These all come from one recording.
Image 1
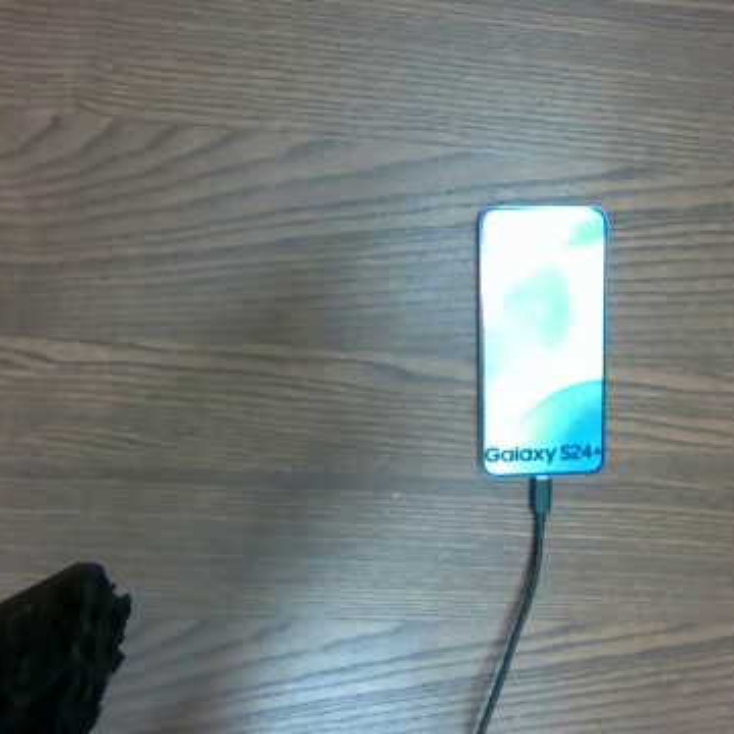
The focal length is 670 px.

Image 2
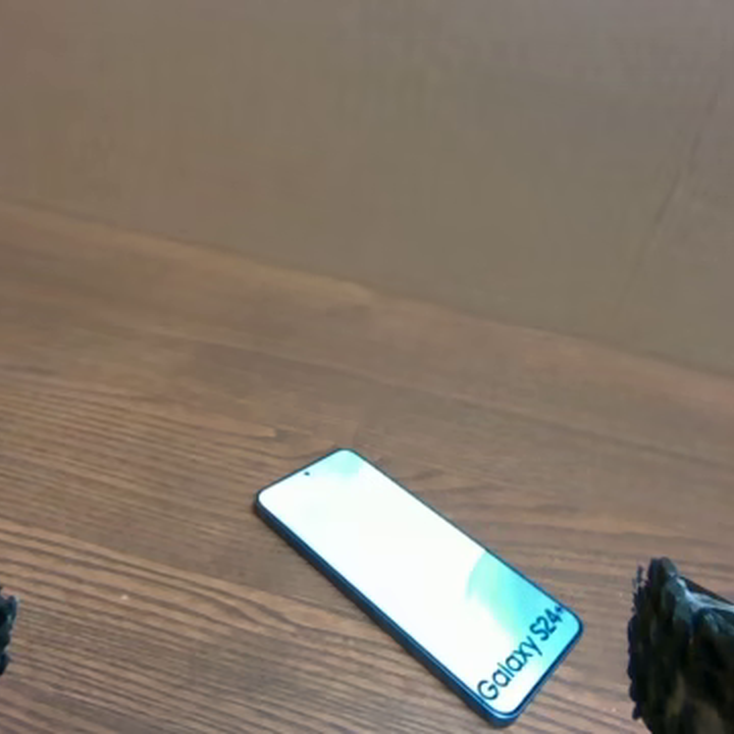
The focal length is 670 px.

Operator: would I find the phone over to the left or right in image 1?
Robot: Right.
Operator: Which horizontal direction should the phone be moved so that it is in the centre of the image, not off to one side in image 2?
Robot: Left.
